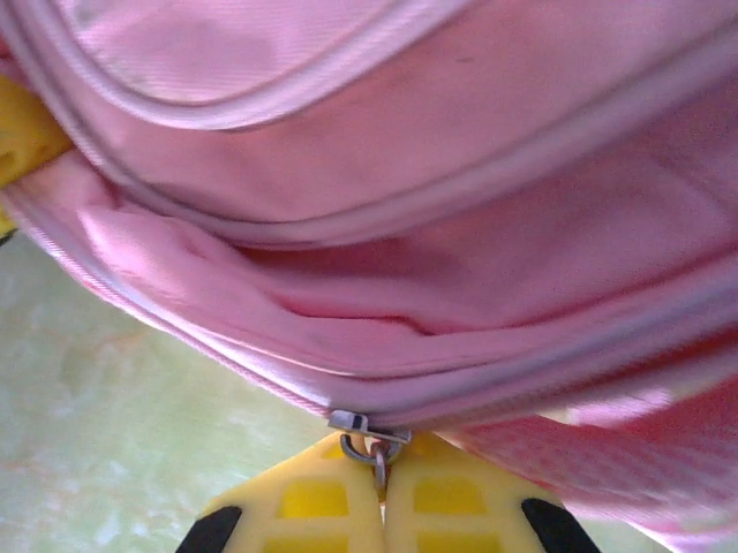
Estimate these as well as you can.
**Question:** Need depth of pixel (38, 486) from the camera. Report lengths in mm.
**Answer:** 185

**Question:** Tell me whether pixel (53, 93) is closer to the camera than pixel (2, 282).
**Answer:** yes

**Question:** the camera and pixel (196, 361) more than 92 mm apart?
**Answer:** yes

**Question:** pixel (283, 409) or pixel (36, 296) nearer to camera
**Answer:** pixel (283, 409)

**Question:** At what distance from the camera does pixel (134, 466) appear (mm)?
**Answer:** 176

